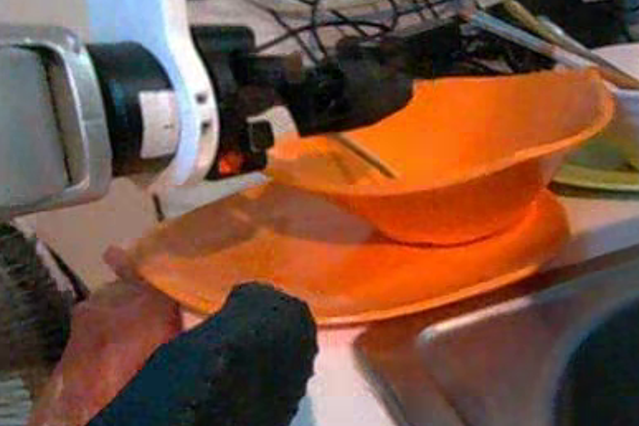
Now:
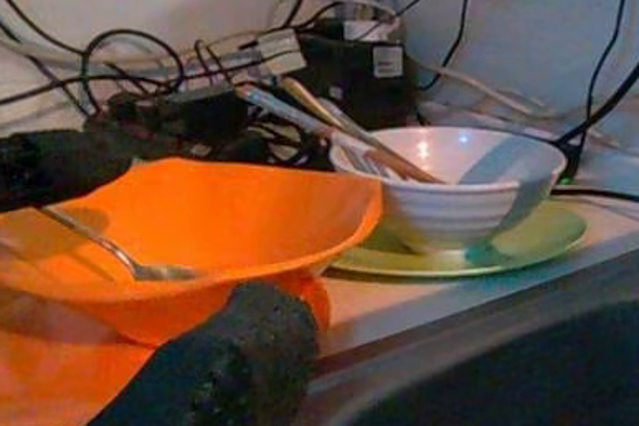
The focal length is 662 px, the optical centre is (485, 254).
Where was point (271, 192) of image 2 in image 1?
[499, 110]
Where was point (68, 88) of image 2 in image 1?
[300, 36]
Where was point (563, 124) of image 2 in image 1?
out of view
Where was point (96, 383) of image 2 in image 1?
[360, 282]
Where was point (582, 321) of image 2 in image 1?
out of view
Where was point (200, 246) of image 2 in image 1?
[434, 165]
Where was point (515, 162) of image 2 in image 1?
out of view
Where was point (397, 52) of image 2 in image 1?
out of view
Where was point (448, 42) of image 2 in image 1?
out of view
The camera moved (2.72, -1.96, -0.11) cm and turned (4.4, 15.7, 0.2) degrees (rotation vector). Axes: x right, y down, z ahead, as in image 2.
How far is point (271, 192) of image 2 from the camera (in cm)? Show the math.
Match in image 1: (499, 110)
Lens distortion: small
Corrected for the turn = (499, 110) rotated by (-4.4, -15.7, -0.2) degrees = (315, 159)
Disparity in x = 315 - 271 = 44 px
Pixels from centre = 315 - 485 = -170 px
Depth = (focal length × move right - pixels from centre × move ahead) / disparity = (662 × 2.72 - (-170) × (-0.11)) / 44 = (1800.64 - 18.7) / 44 = 1781.94 / 44 = 40.5 cm
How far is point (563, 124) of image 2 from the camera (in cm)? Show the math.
Match in image 1: out of view, so can't triangulate
Estimated depth ≈ 62.7 cm
